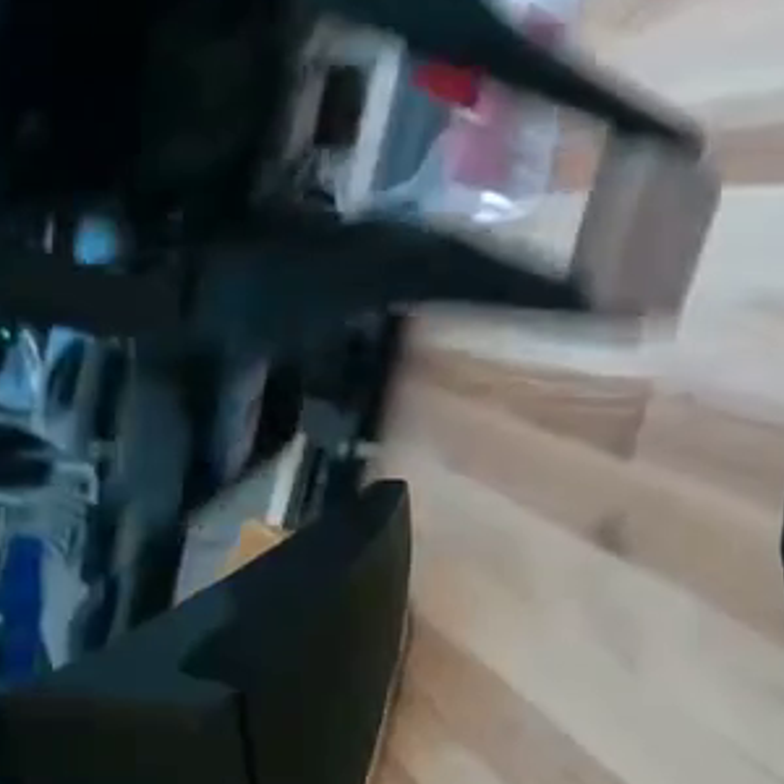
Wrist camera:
Q1. Before the grasp: does the small pale wood block at (654, 197) fit within a 1 centimeter grip aperture?
A1. no

Q2. Quick question, how long is the small pale wood block at (654, 197)? Roughly is fine.
A2. 3 centimeters

Q3. Depth estimate for the small pale wood block at (654, 197), please. Roughly is fine.
A3. 16 centimeters

